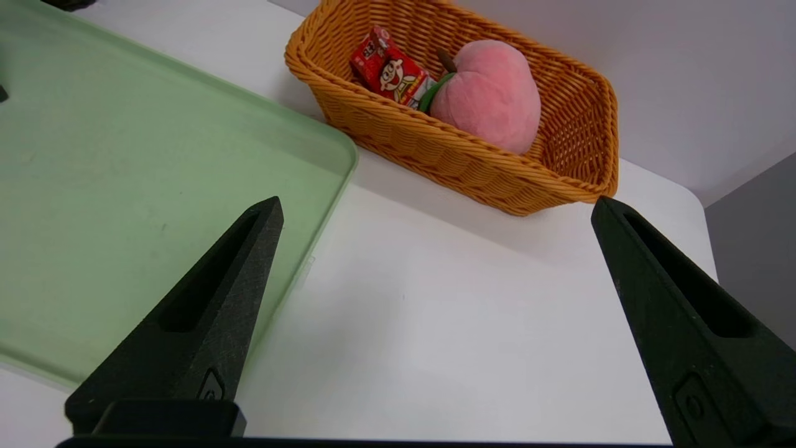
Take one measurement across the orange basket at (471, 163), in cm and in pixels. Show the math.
Physical span ≈ 29.0 cm
Edges: (300, 26), (617, 172)
Apparent span = sqrt((617 - 300)^2 + (172 - 26)^2) = 349 px
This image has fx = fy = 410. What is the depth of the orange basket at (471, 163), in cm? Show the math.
Distance from the camera = focal length * physical span / apparent span = 410 * 29.0 / 349 = 34.1 cm
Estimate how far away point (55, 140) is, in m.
0.311
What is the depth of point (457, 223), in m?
0.376
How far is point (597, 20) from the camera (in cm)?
39.9
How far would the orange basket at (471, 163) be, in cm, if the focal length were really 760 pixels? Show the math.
Distance from the camera = focal length * physical span / apparent span = 760 * 29.0 / 349 = 63.2 cm
